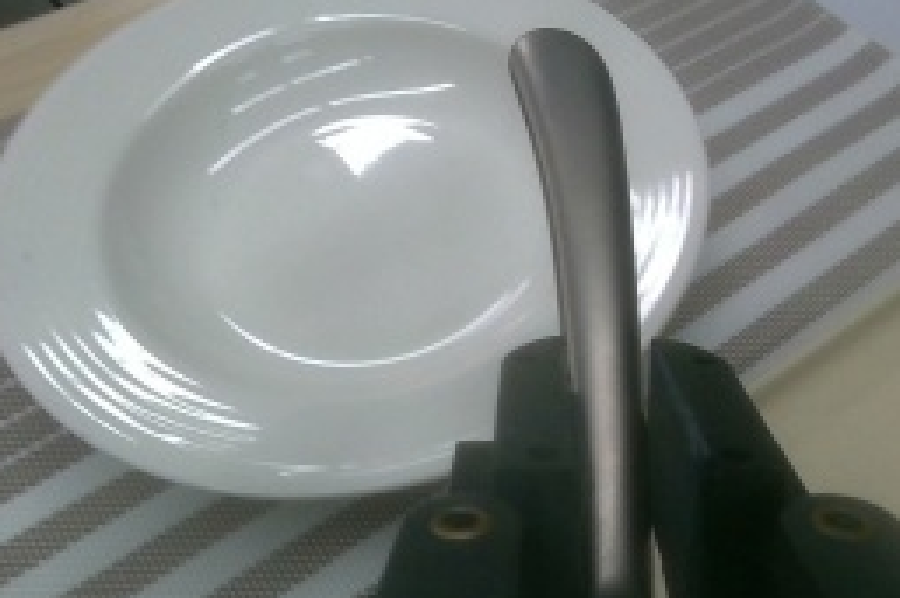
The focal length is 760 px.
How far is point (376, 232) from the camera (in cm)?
24.9
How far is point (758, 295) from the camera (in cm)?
24.3
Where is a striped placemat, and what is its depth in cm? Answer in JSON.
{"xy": [1, 557], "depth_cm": 19.9}
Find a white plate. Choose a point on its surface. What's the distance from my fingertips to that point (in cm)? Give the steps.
Where the fingertips would meet: at (601, 407), depth ≈ 11.4 cm
White plate: at (271, 281), depth ≈ 23.9 cm
Forward = object depth - fingertip depth = 23.9 - 11.4 = 12.5 cm
Right of the fingertips ≈ -9.3 cm
Down from the fingertips ≈ -3.1 cm
Straight-line distance = sqrt(forward^2 + right^2 + down^2) = sqrt(12.5^2 + (-9.3)^2 + (-3.1)^2) = 15.9 cm
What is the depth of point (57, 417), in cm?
18.4
